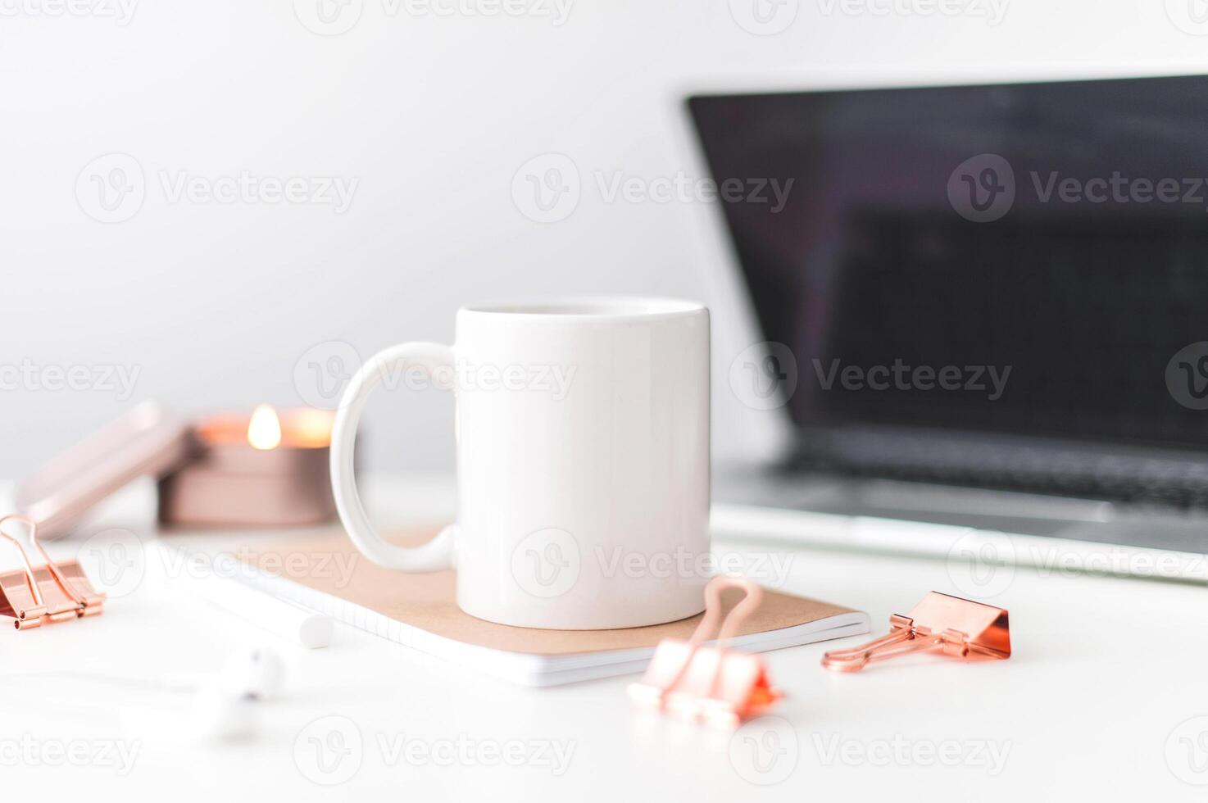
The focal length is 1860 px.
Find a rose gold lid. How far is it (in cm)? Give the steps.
Location: (103, 466)
Opposite edges: (22, 514), (183, 420)
Size in the image = √((183 - 22)² + (514 - 420)²) = 186 px
Physical size ≈ 7.4 cm
Distance = focal length × physical size / size in the image = 1860 × 7.4 / 186 = 74.0 cm
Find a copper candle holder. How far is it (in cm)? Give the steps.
Location: (254, 471)
Opposite edges: (160, 495), (328, 453)
Size in the image = √((328 - 160)² + (495 - 453)²) = 173 px
Physical size ≈ 7.1 cm
Distance = focal length × physical size / size in the image = 1860 × 7.1 / 173 = 76.3 cm
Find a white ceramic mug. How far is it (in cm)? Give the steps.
Location: (563, 461)
Opposite edges: (335, 428), (708, 483)
Size in the image = √((708 - 335)² + (483 - 428)²) = 377 px
Physical size ≈ 11.4 cm
Distance = focal length × physical size / size in the image = 1860 × 11.4 / 377 = 56.2 cm
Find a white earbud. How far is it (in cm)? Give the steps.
Location: (236, 696)
Opposite edges: (196, 739), (275, 651)
Size in the image = √((275 - 196)² + (739 - 651)²) = 118 px
Physical size ≈ 3.2 cm
Distance = focal length × physical size / size in the image = 1860 × 3.2 / 118 = 50.4 cm
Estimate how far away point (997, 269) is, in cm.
82.1
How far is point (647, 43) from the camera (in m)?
1.026
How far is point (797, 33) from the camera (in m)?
1.003
